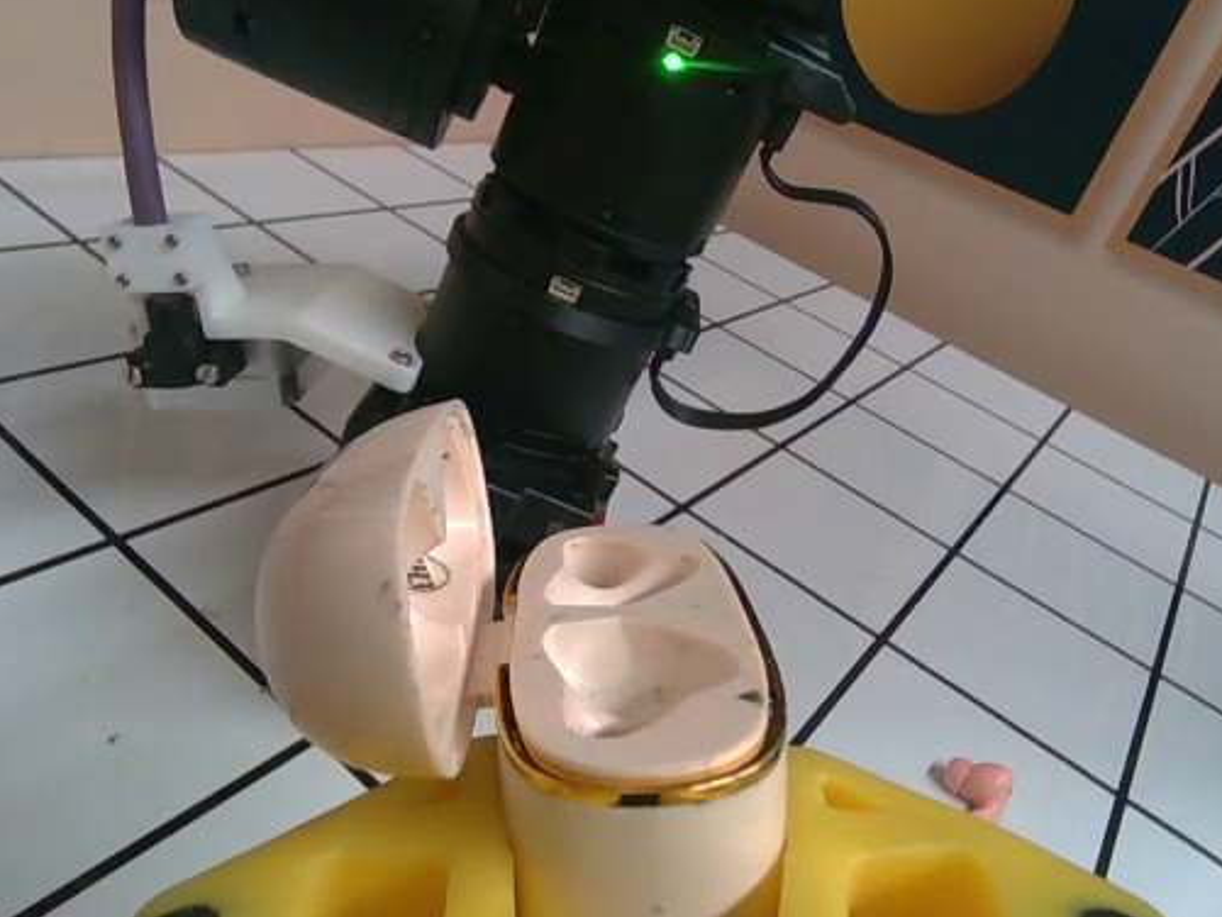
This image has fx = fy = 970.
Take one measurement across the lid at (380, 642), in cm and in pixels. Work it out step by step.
Actual span: about 2.8 cm
Endpoints: (360, 439), (394, 774)
Apparent span = sqrt((394 - 360)^2 + (774 - 439)^2) = 337 px
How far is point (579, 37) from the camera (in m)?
0.202
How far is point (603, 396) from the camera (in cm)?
23.8
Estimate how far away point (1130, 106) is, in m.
0.682
